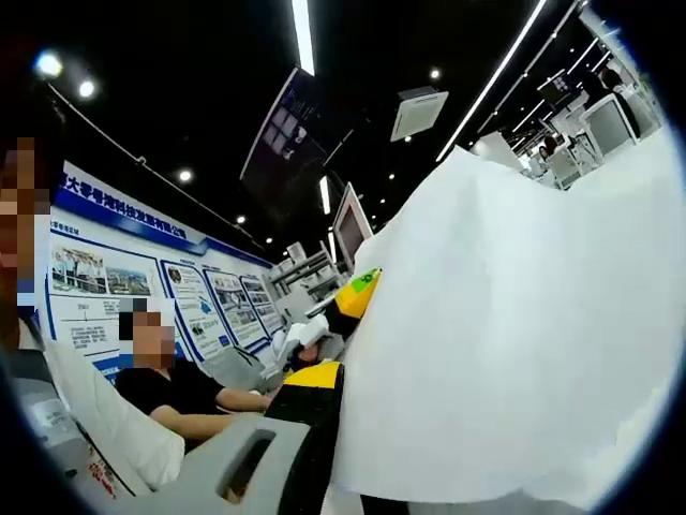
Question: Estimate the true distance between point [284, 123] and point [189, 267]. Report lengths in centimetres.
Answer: 208.7 centimetres.

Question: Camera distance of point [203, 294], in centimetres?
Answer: 209.1 centimetres.

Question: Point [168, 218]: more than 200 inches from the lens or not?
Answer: No.

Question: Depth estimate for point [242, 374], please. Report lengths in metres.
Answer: 1.563 metres.

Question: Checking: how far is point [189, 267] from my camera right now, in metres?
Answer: 2.054 metres.

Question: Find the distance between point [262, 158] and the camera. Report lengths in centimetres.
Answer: 82.5 centimetres.

